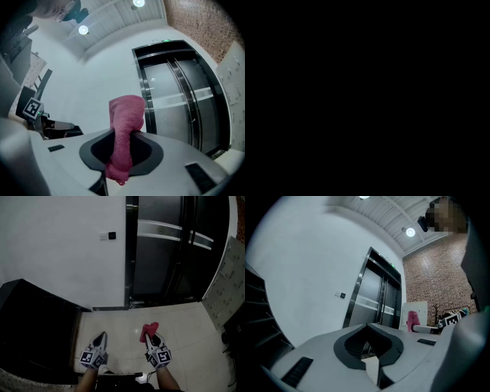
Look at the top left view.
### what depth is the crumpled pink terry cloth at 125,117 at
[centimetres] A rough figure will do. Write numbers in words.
Ten centimetres

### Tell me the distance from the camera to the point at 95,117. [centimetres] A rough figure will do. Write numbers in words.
One hundred forty-three centimetres

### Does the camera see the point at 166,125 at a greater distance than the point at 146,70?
No

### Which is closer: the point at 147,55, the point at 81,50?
The point at 147,55

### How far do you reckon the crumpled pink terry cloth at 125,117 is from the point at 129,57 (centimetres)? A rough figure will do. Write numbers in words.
Two hundred seven centimetres

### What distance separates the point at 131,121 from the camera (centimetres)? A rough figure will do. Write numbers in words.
Nine centimetres

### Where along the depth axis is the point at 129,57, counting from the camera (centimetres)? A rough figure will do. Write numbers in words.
One hundred seventy centimetres

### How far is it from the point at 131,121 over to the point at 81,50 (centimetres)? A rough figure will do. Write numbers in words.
Five hundred eighteen centimetres

